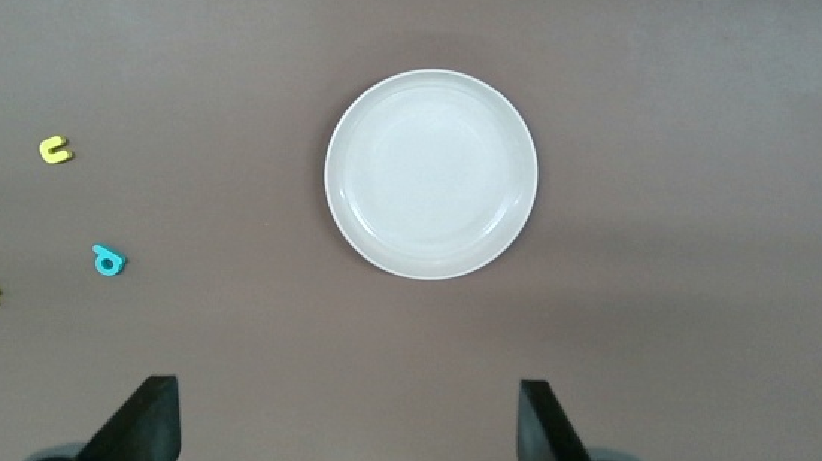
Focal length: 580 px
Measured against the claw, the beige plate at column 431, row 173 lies right.
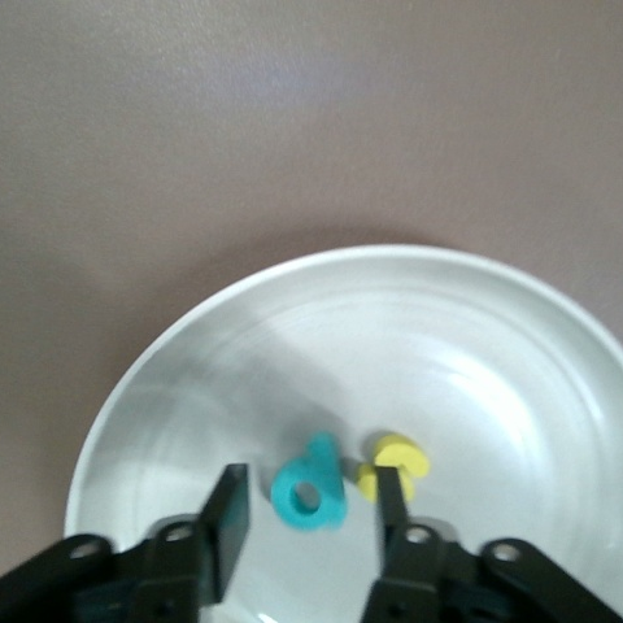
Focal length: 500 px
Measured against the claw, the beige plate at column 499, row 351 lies right.
